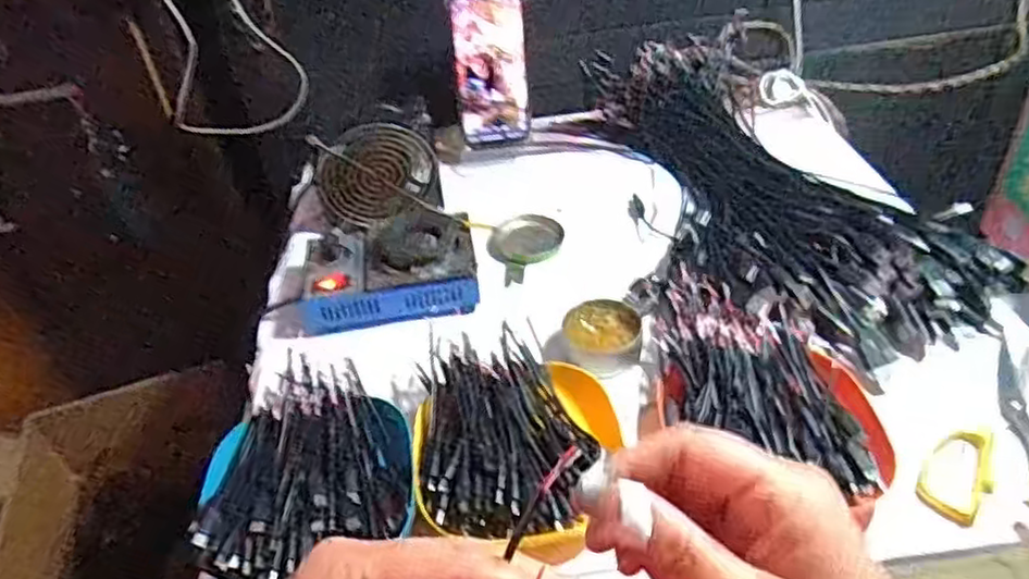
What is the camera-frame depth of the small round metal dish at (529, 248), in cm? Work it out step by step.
Edges: (494, 259), (560, 224)
Actual span across the line of sight ≈ 7.1 cm
Apparent span = √((560 - 494)² + (259 - 224)²) = 75 px
Focal length ≈ 760 px
Distance = focal length × actual span / apparent span = 760 × 7.1 / 75 = 71.9 cm
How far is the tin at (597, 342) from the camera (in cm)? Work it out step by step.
Edges: (561, 334), (642, 334)
Actual span across the line of sight ≈ 6.4 cm
Apparent span = 642 - 561 = 81 px
Distance = focal length × actual span / apparent span = 760 × 6.4 / 81 = 60.0 cm
